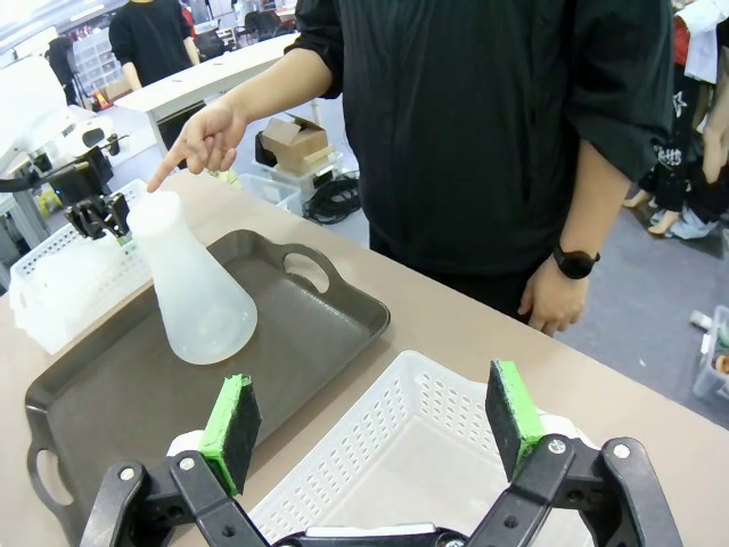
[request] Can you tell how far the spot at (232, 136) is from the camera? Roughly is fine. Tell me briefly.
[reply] Looks like 50 cm.
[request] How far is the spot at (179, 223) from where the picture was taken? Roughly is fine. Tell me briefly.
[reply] Close to 33 cm.
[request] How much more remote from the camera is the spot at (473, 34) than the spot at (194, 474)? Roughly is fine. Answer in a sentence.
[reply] That's about 26 cm.
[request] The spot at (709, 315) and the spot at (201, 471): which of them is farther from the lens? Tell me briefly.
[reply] The spot at (709, 315).
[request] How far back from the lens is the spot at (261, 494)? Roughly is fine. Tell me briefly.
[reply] 31 cm or so.
